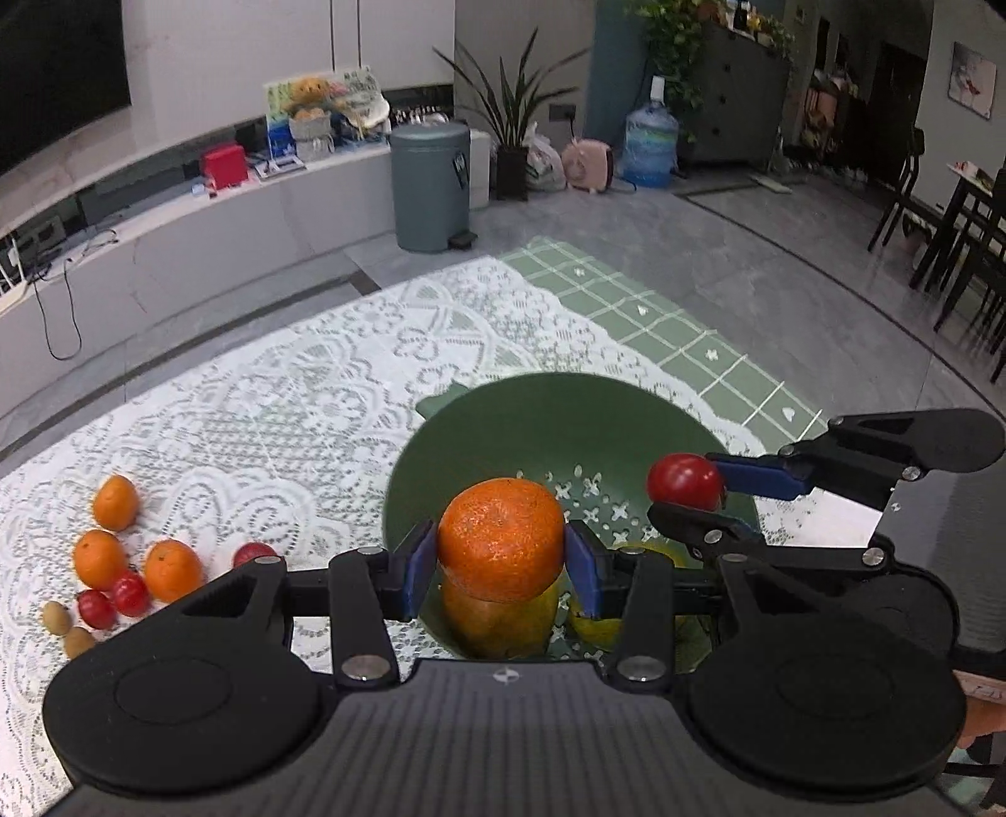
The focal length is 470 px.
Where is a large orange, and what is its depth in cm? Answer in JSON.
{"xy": [501, 528], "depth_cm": 14.1}
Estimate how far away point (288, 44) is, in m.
1.069
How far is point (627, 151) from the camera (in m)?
2.020
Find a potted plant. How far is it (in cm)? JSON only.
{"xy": [508, 112], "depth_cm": 157.5}
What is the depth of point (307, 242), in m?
1.382
